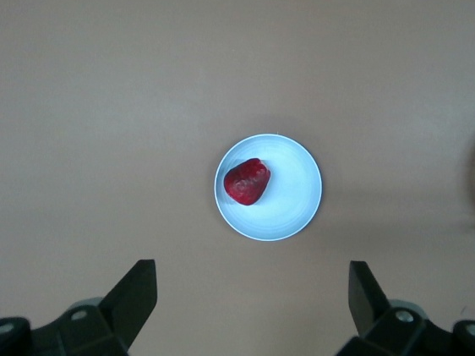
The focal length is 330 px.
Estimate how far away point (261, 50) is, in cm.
62.5
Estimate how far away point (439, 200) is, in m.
0.634
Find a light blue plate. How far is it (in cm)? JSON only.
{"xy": [288, 204], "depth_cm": 62.1}
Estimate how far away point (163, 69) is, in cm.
62.4
